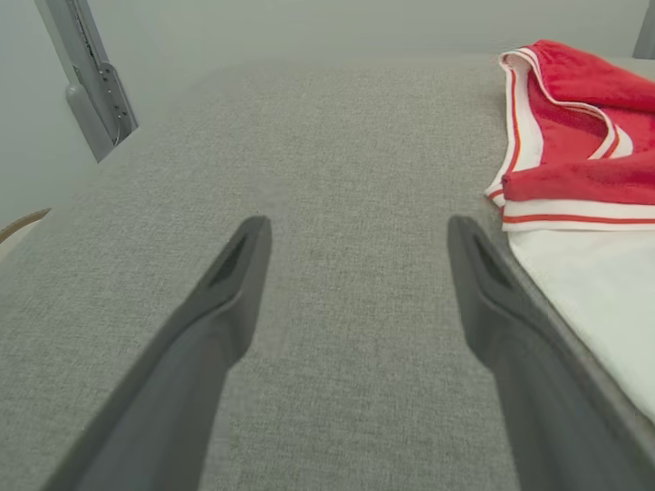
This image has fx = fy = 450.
The actual distance between point (524, 205) and point (356, 125) is close to 15.4cm.
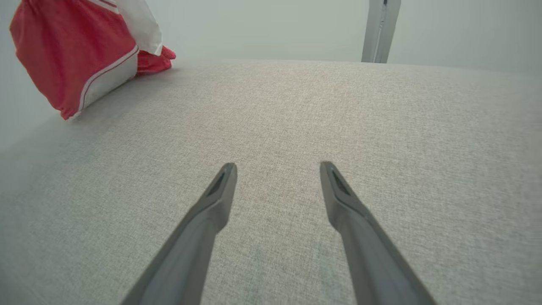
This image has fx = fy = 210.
The actual distance between the lifted garment at pixel (71, 47) and point (432, 166) is close to 48.8cm.
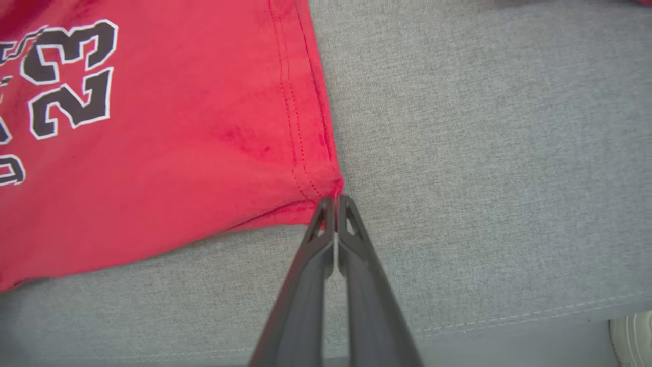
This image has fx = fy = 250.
The actual distance between the red fabric at pixel (153, 153) and point (357, 70) is close to 14.0cm.
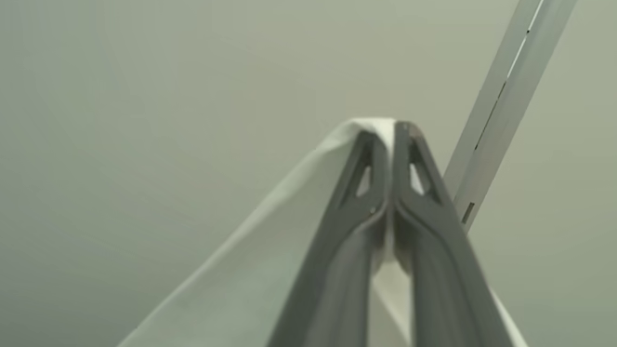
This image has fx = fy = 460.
The actual distance between point (34, 293) and point (79, 264) is close to 6.7cm.
